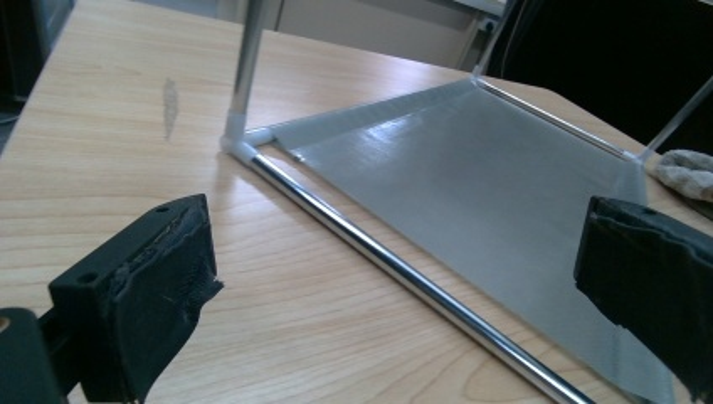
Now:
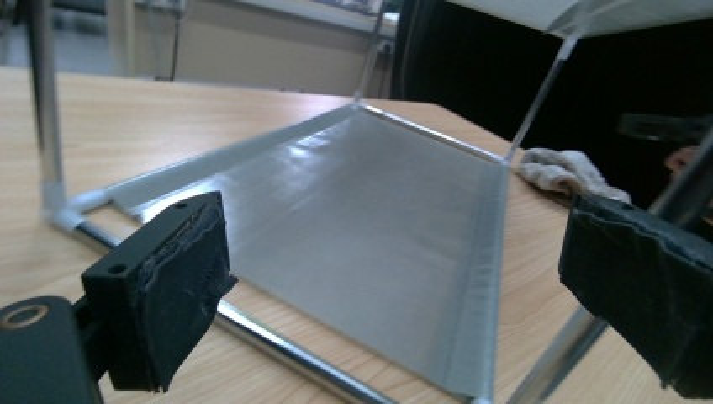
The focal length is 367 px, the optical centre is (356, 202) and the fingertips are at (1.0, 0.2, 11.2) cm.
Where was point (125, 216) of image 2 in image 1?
[287, 156]
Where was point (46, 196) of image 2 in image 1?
[228, 127]
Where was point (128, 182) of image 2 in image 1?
[287, 125]
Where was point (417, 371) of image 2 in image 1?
[584, 360]
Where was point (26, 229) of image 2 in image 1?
[209, 154]
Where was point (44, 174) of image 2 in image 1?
[232, 108]
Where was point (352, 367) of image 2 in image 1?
[518, 341]
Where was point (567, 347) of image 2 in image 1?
out of view
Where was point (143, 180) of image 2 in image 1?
[299, 125]
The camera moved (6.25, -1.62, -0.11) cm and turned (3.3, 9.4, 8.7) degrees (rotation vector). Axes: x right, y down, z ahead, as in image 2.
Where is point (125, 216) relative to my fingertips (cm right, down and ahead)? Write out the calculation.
Match in image 1: (287, 156)
Lens distortion: small
With the camera's turn undone = (287, 156) rotated by (-3.3, -9.4, -8.7) degrees = (218, 192)
Disparity in x = 218 - 125 = 93 px
Pixels from centre = 218 - 356 = -138 px
Depth = (focal length * move right - pixels from centre * move ahead) / disparity = (367 * 6.25 - (-138) * (-0.11)) / 93 = (2293.75 - 15.18) / 93 = 2278.57 / 93 = 24.5 cm
Right of the camera ~ -15.6 cm
Down from the camera ~ 1.0 cm
From the fingertips = (right, down, depth) - fingertips = (-15.6, 1.0, 24.5) - (1.0, 0.2, 11.2) = (-16.6, 0.8, 13.3) cm
Between the fingers? no
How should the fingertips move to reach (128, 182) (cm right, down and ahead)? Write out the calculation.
Match in image 1: (287, 125)
Lens distortion: small
With the camera's turn undone = (287, 125) rotated by (-3.3, -9.4, -8.7) degrees = (213, 160)
Disparity in x = 213 - 128 = 85 px
Pixels from centre = 213 - 356 = -143 px
Depth = (focal length * move right - pixels from centre * move ahead) / disparity = (367 * 6.25 - (-143) * (-0.11)) / 85 = (2293.75 - 15.73) / 85 = 2278.02 / 85 = 26.8 cm
Right of the camera = (x - centre x) * depth / focal length = (128 - 356) * 26.8 / 367 = -16.6 cm
Down from the camera = (y - centre y) * depth / focal length = (182 - 202) * 26.8 / 367 = -1.5 cm
From the fingertips = (right, down, depth) - fingertips = (-16.6, -1.5, 26.8) - (1.0, 0.2, 11.2) = (-17.6, -1.7, 15.6) cm
Between the fingers? no
